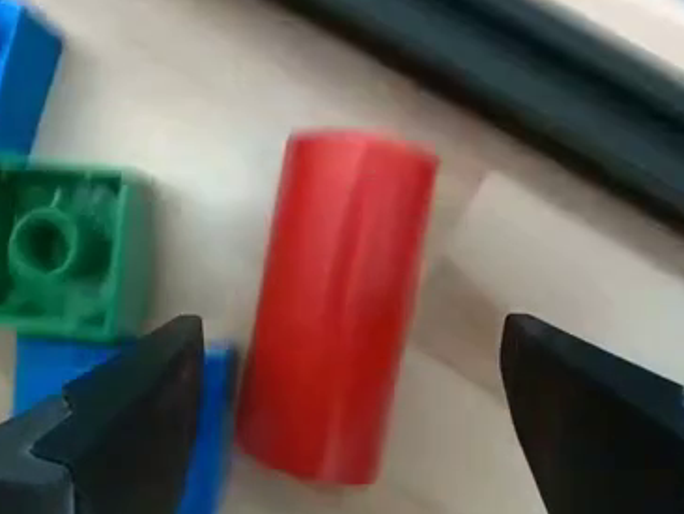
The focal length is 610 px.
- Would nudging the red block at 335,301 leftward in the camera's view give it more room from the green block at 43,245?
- no
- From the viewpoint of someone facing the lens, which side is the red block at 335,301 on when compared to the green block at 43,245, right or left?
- left
